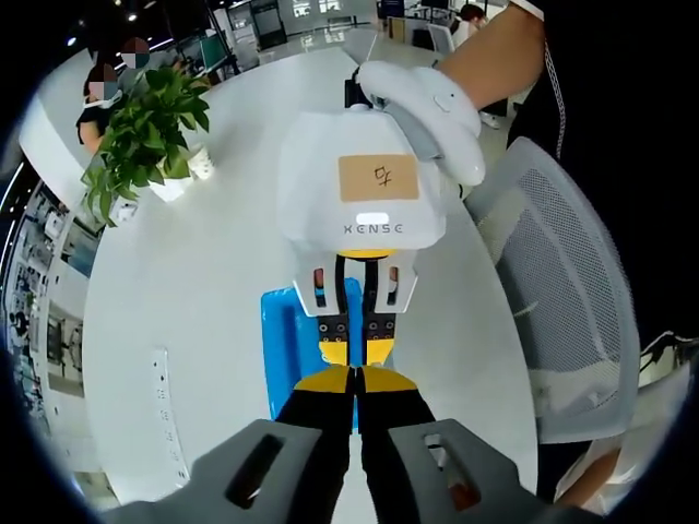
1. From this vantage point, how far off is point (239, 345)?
11.4 in
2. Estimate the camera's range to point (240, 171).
18.0 in
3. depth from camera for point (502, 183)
11.5 in
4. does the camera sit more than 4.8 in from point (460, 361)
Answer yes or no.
yes
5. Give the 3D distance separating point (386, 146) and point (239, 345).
12.8 in
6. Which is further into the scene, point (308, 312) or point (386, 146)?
point (308, 312)
